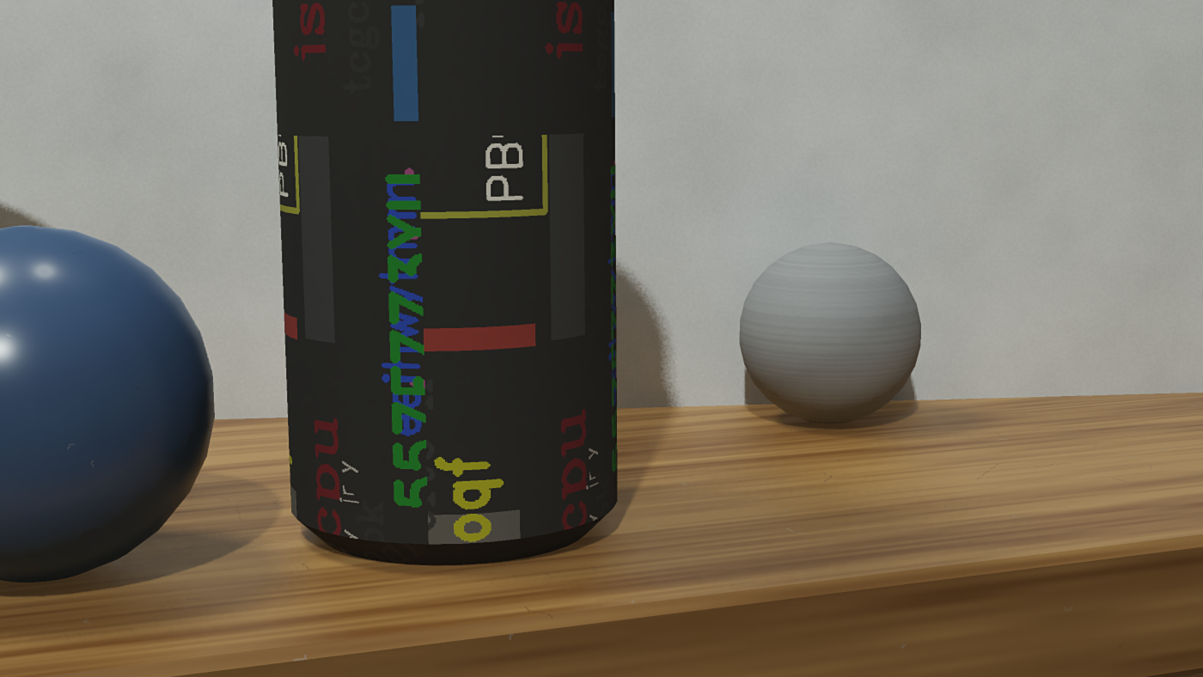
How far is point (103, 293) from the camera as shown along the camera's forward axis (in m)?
0.289

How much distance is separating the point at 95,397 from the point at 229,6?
192mm

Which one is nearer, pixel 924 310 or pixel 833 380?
pixel 833 380

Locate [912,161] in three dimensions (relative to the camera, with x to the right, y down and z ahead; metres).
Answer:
(0.090, -0.051, 0.471)

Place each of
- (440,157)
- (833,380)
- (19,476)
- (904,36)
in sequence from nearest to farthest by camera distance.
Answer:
(19,476) → (440,157) → (833,380) → (904,36)

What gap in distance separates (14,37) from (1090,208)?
30.7 centimetres

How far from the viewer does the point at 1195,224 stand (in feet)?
1.582

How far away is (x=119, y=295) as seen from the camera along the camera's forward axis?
291 millimetres

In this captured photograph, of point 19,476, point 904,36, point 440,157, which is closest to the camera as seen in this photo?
point 19,476

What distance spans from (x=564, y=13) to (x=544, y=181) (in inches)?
1.25

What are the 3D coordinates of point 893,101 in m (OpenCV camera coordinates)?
(0.084, -0.068, 0.467)

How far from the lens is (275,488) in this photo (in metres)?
0.380

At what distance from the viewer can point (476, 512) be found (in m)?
0.310

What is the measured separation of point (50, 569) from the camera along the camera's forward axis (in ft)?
0.965

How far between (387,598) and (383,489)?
0.023m

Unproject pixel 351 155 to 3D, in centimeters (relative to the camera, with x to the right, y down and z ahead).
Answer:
(-4.6, -3.4, 30.2)

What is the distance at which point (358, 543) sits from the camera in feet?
1.035

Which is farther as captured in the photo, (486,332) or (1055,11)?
(1055,11)

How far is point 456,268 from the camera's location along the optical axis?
302mm

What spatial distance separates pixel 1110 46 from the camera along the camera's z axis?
472mm

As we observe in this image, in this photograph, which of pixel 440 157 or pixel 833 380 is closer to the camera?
pixel 440 157

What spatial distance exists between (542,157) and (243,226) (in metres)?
0.173

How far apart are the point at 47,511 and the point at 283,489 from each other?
3.92 inches
